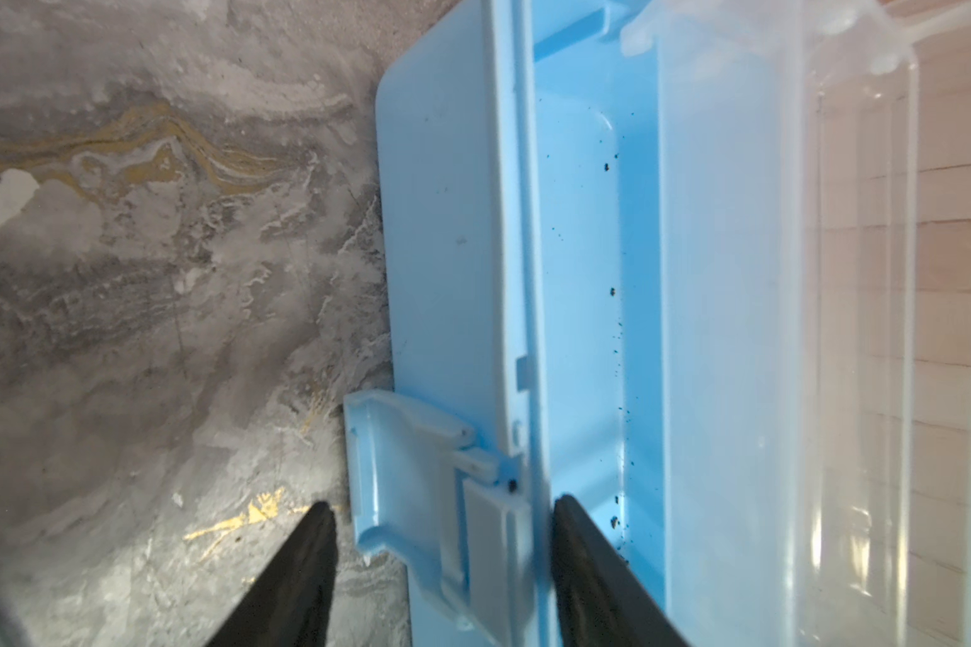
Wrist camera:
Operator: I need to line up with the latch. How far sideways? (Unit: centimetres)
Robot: Best guess: 0.9 centimeters to the right.
